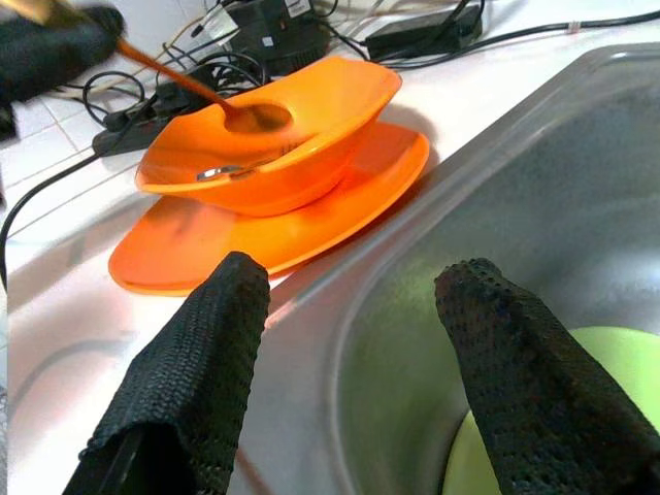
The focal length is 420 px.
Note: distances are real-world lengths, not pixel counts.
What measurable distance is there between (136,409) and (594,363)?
6.8 cm

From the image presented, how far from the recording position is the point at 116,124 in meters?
0.576

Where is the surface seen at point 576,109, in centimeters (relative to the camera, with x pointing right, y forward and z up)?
(17.0, 28.2, 9.2)

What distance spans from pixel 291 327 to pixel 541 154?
20.7cm

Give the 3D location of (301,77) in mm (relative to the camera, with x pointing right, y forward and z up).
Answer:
(-23, 341, 137)

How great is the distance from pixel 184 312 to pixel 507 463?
0.205 feet

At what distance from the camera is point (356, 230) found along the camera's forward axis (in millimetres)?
222

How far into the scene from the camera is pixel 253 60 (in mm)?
526

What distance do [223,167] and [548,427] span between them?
0.939ft

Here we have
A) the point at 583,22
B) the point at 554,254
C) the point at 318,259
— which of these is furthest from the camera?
the point at 583,22

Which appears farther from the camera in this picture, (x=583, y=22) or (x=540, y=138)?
(x=583, y=22)

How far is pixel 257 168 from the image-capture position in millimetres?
203

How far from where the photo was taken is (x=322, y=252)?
0.764ft

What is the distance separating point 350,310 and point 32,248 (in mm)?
376

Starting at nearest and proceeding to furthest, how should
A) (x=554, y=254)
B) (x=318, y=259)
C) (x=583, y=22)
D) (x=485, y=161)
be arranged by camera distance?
(x=318, y=259), (x=485, y=161), (x=554, y=254), (x=583, y=22)

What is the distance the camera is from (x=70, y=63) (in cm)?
20.5

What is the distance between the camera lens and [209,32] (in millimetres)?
632

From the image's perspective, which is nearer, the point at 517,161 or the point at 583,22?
the point at 517,161

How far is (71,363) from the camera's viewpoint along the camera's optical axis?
0.780ft

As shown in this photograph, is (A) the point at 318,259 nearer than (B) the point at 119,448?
No

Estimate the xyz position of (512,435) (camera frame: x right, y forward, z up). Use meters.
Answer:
(0.031, 0.070, -0.033)

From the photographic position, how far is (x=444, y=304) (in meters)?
0.096

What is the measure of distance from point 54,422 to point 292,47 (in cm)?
57.2
